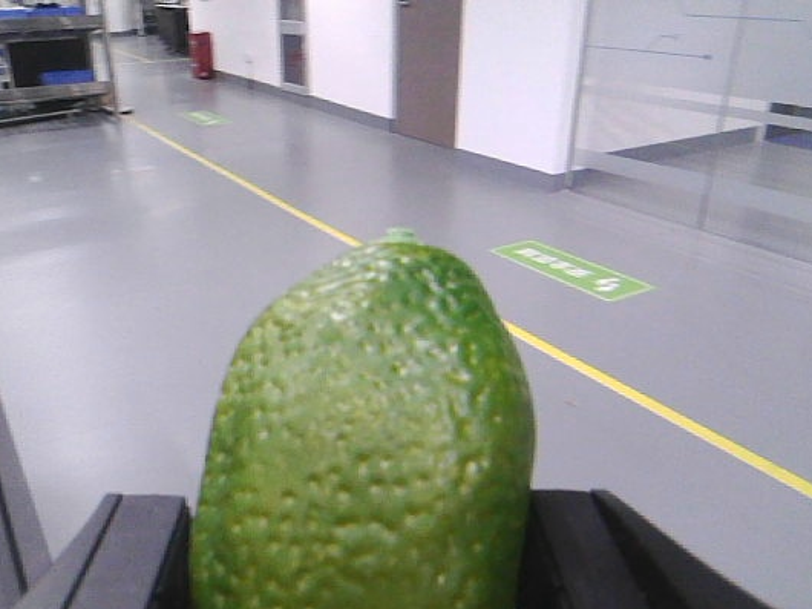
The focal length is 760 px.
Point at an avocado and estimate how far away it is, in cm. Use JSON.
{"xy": [363, 462], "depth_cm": 9.9}
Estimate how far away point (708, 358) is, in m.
2.670
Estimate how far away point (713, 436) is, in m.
2.223
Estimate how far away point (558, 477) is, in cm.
205.8
